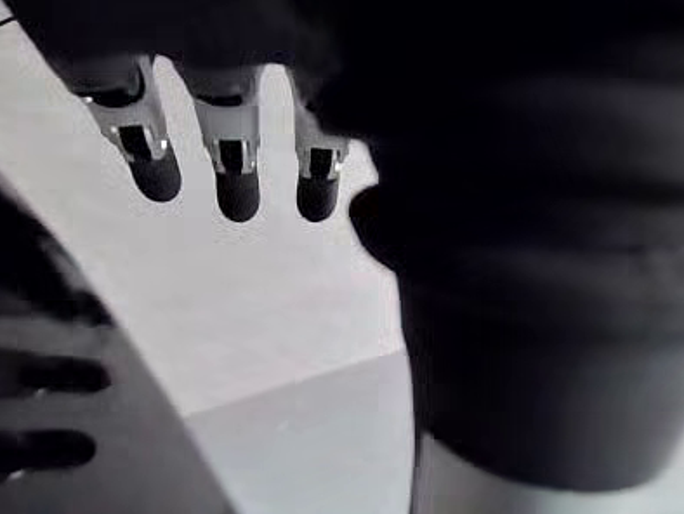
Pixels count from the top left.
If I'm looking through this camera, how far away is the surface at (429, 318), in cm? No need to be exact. 6 centimetres
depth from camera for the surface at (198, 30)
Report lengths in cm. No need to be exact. 8 centimetres
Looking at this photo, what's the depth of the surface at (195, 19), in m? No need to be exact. 0.07 metres
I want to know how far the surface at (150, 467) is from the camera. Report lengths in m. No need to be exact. 0.14 metres
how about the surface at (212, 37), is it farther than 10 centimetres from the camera no
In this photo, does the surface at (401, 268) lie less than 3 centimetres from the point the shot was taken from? no
